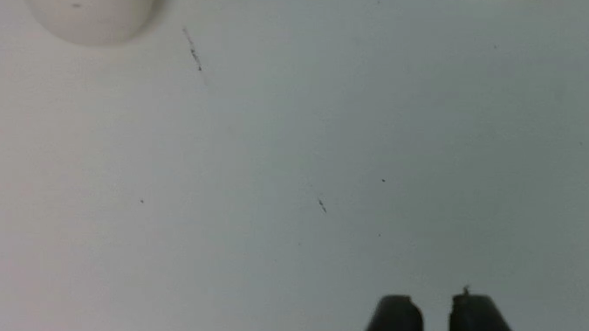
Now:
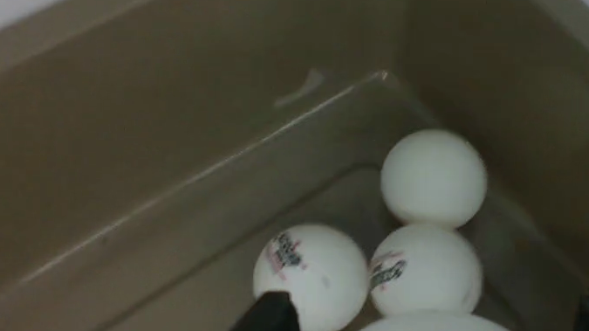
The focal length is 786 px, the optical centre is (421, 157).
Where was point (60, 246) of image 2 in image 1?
out of view
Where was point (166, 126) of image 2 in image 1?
out of view
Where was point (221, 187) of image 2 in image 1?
out of view
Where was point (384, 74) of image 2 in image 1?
out of view
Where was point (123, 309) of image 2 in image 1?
out of view
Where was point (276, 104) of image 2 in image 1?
out of view
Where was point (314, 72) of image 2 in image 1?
out of view
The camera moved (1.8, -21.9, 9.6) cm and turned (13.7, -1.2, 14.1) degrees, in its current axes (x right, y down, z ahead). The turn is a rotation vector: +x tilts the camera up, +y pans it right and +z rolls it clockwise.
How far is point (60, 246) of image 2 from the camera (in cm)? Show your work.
Match in image 1: out of view, so can't triangulate
Depth by eye ≈ 28.9 cm
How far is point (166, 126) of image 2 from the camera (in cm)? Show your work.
Match in image 1: out of view, so can't triangulate
Depth by eye ≈ 27.9 cm
